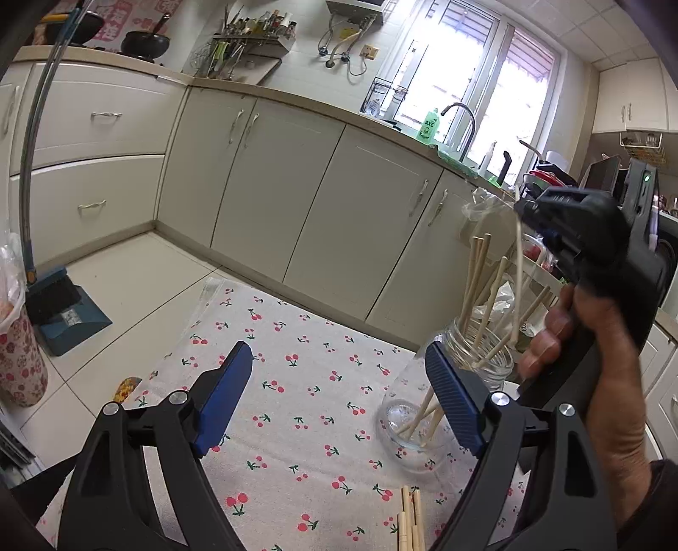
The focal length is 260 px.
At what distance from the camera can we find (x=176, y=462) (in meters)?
0.043

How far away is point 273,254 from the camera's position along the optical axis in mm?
1042

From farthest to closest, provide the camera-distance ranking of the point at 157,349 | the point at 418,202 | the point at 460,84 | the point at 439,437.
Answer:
the point at 460,84
the point at 418,202
the point at 157,349
the point at 439,437

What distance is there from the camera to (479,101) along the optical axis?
1.173 metres

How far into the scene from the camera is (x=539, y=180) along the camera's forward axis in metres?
0.945

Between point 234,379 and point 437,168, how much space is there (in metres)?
0.916

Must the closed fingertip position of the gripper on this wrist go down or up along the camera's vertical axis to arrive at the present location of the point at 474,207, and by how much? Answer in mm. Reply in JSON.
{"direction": "up", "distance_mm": 265}

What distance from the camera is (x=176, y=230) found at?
108.1 cm

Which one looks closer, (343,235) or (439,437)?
(439,437)

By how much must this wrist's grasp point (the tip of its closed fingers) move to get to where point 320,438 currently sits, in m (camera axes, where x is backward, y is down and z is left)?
(-0.053, 0.098, 0.013)

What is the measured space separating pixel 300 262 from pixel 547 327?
0.955 m

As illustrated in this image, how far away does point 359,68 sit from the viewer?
1.141 m

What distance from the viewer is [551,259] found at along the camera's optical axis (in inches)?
25.35

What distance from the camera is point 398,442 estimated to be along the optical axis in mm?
202

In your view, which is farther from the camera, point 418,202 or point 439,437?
point 418,202

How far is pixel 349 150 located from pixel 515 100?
1.369 metres

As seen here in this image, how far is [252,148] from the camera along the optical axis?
88.5 centimetres

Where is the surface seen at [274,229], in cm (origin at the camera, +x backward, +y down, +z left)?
(-99.9, -18.5, 24.7)

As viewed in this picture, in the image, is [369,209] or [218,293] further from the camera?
[369,209]

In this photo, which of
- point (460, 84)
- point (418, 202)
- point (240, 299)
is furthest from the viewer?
point (460, 84)

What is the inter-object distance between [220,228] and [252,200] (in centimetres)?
20.2

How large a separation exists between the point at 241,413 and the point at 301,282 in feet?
2.959

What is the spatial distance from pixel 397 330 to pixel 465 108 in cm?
114.1

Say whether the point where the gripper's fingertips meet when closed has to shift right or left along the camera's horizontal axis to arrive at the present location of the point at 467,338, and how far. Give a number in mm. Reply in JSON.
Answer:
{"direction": "right", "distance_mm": 105}

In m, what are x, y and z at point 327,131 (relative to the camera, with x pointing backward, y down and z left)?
(-0.827, -0.513, 0.035)

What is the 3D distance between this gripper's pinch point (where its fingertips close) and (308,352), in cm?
14.9

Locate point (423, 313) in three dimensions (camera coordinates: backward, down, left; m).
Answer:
(-1.009, 0.149, -0.347)
